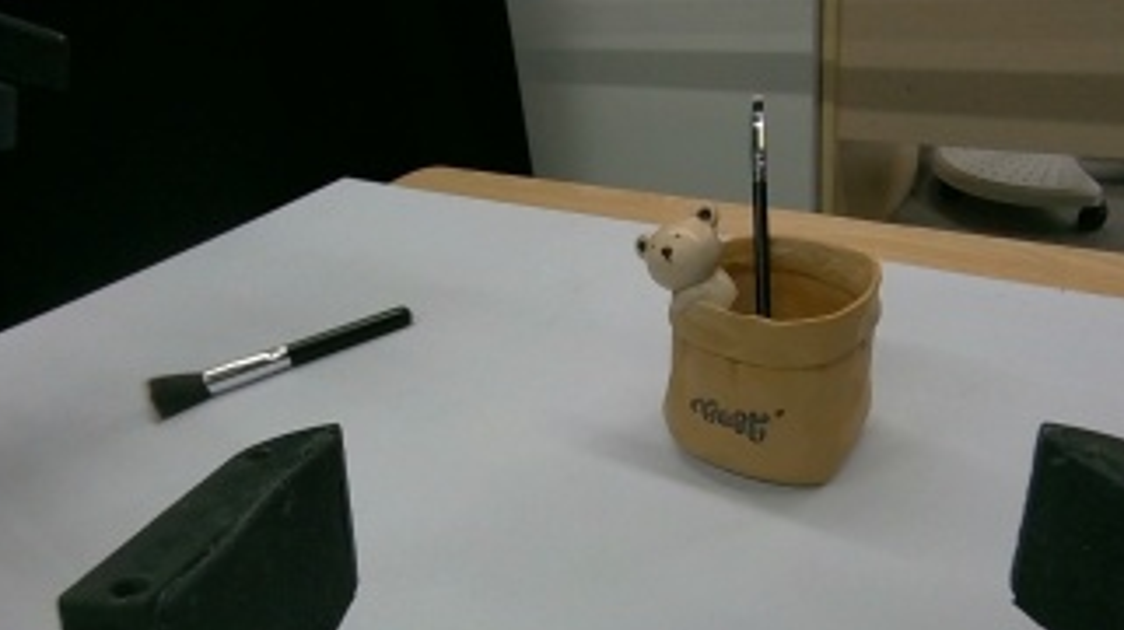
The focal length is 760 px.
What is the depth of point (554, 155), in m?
1.872
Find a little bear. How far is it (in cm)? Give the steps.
Location: (681, 246)
Opposite edges: (675, 225), (696, 303)
Size in pixels = √((696 - 675)² + (303 - 225)²) = 81 px
Actual size ≈ 2.8 cm
Distance = focal length · actual size / size in pixels = 760 · 2.8 / 81 = 26.3 cm
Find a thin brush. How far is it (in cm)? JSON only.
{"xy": [176, 390], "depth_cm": 40.5}
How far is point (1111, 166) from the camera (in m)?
1.918
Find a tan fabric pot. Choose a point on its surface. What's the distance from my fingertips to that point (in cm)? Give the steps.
Where the fingertips would meet: at (674, 452), depth ≈ 11.2 cm
Tan fabric pot: at (768, 379), depth ≈ 27.1 cm
Forward = object depth - fingertip depth = 27.1 - 11.2 = 15.9 cm
Right of the fingertips ≈ 4.6 cm
Down from the fingertips ≈ -1.7 cm
Total distance = √(forward² + right² + down²) = √(15.9² + 4.6² + (-1.7)²) = 16.6 cm
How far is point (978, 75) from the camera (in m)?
1.304
